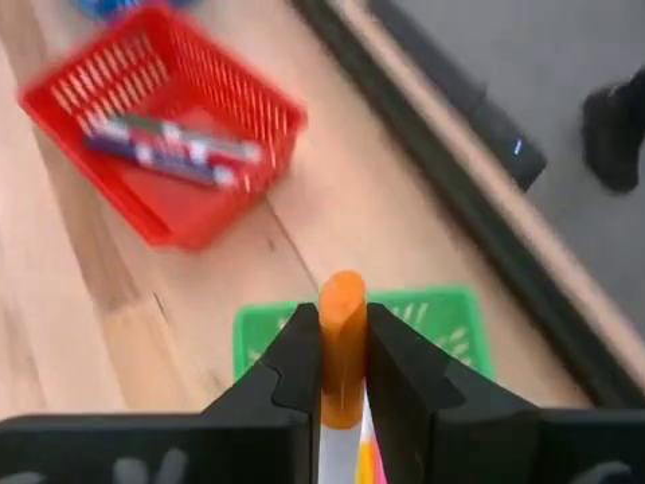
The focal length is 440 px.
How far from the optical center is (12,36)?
352 millimetres

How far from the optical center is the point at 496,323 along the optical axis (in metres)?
0.256

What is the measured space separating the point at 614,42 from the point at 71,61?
1662 mm

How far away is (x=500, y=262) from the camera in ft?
0.843

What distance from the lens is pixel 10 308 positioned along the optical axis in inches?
10.54

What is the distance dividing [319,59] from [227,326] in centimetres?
20.8

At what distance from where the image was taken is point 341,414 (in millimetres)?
98

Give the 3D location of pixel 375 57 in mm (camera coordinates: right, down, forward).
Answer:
(37, -129, 308)

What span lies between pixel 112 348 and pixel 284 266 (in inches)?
4.57

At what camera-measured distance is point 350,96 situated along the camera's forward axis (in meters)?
0.317

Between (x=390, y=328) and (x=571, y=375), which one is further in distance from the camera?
(x=571, y=375)

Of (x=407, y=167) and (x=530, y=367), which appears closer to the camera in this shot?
(x=530, y=367)

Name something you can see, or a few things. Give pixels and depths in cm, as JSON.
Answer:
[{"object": "smooth orange-capped marker", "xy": [340, 342], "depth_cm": 9.0}]

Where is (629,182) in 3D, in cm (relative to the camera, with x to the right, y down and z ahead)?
(82.5, -16.1, 121.3)

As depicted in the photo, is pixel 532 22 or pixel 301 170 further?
pixel 532 22

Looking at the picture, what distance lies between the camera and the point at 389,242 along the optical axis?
10.87 inches

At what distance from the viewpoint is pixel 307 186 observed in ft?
0.960

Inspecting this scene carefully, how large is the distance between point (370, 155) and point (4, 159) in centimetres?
26.8
